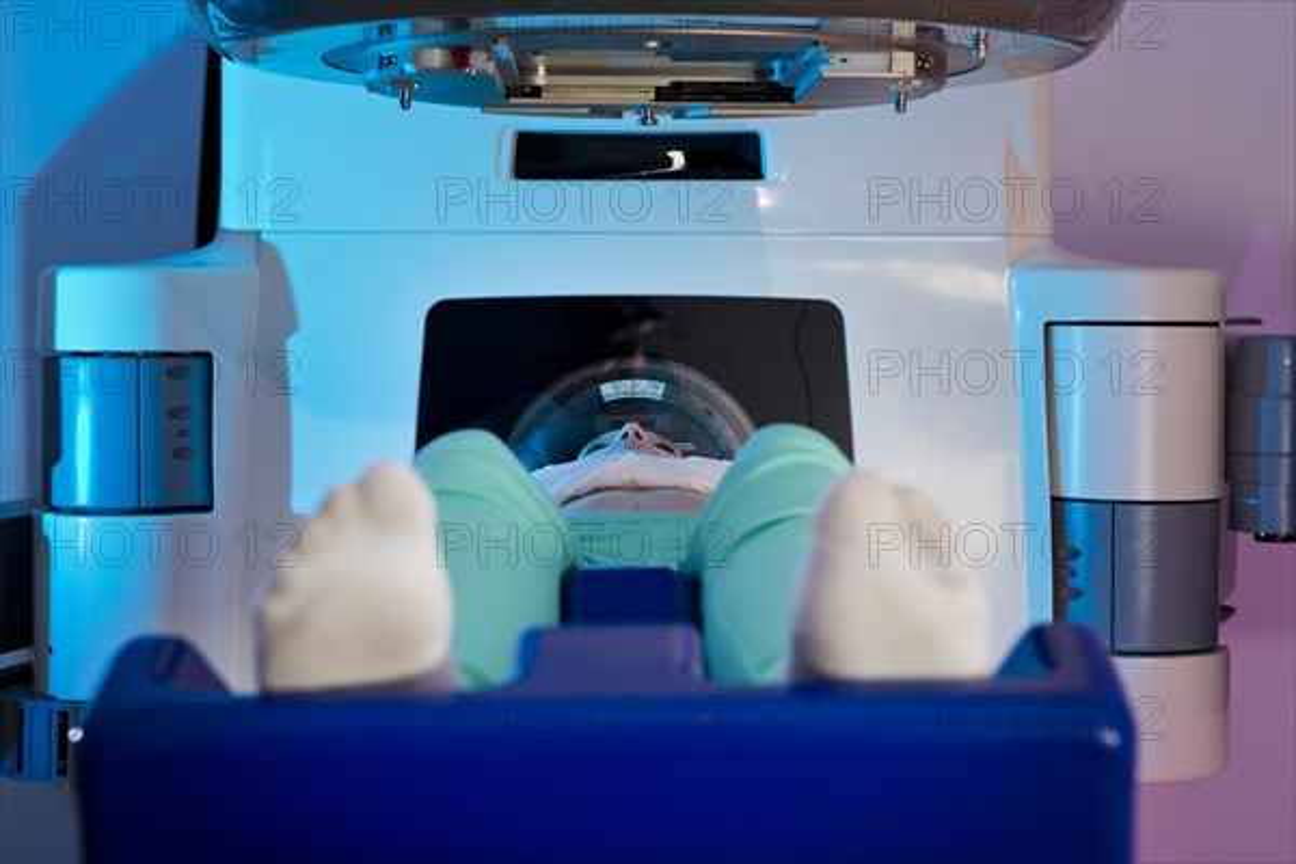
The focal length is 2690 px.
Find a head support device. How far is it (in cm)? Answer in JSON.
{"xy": [627, 402], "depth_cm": 287.4}
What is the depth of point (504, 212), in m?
2.832
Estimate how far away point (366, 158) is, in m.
2.831
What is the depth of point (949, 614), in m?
1.750
